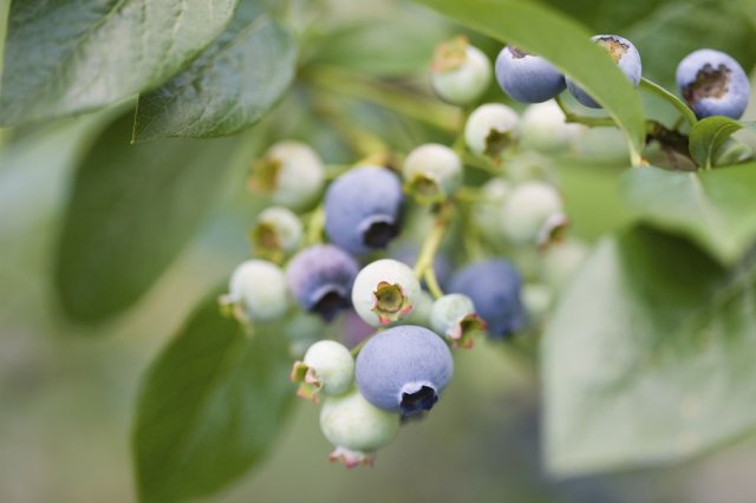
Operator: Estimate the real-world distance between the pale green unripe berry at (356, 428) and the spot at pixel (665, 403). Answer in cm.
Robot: roughly 4.7 cm
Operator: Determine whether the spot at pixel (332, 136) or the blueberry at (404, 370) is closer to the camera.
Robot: the blueberry at (404, 370)
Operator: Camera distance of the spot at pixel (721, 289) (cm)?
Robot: roughly 22.4 cm
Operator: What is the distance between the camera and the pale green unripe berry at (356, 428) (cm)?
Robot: roughly 20.6 cm
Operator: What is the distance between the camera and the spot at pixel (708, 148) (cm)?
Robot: roughly 20.6 cm
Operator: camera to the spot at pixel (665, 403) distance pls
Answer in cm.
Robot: roughly 21.5 cm
